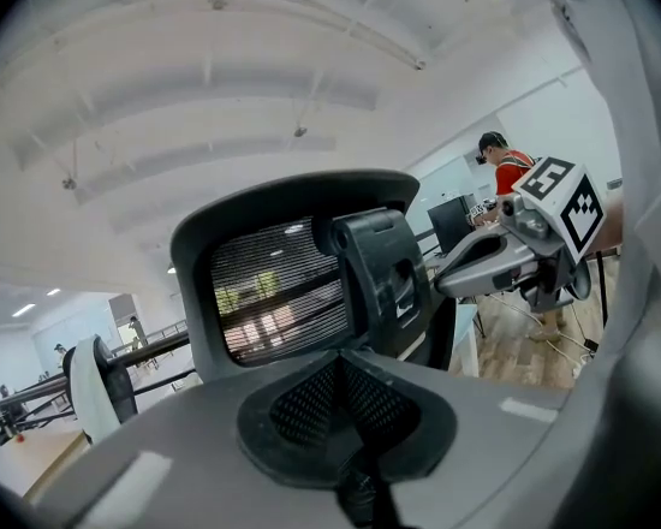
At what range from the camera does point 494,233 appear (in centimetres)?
16.5

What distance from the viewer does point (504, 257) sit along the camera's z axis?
134 mm

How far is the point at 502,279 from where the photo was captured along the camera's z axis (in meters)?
0.129

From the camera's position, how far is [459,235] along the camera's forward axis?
1435mm

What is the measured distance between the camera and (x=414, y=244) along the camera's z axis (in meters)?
0.134

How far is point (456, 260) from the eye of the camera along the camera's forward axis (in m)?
0.186

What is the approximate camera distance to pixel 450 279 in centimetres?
16.6
